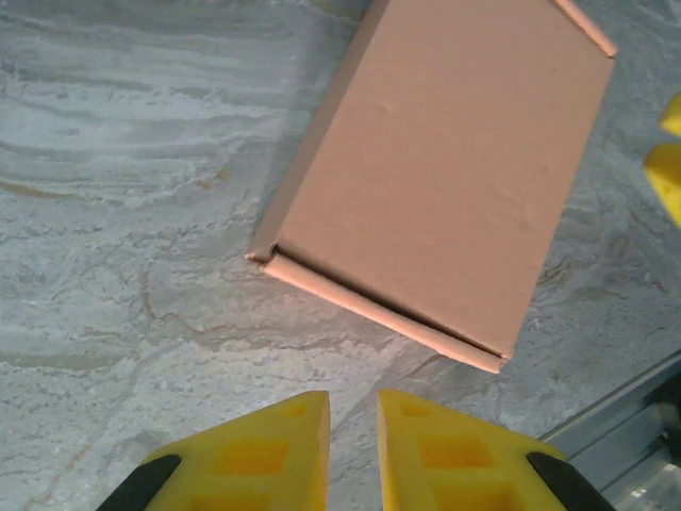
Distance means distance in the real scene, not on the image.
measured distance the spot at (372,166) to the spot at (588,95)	10.7 centimeters
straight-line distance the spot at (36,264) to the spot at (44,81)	6.2 centimeters
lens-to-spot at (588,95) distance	17.3 centimeters
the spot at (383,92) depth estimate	13.8 centimeters
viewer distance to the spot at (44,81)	14.0 centimeters
